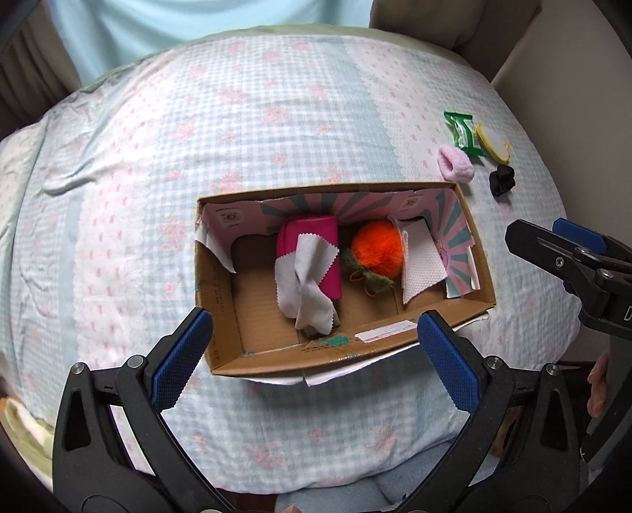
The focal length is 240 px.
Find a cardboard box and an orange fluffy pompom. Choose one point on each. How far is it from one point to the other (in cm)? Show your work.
Cardboard box: at (255, 339), depth ≈ 28.2 cm
Orange fluffy pompom: at (376, 246), depth ≈ 28.4 cm
Difference in the image plane ≈ 18.8 cm
Depth difference = 28.4 - 28.2 = 0.2 cm
Total distance = √(difference in the image plane² + depth difference²) = √(18.8² + 0.2²) = 18.8 cm
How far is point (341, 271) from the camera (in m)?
0.32
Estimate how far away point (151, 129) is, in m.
0.36
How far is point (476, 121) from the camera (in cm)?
46.5
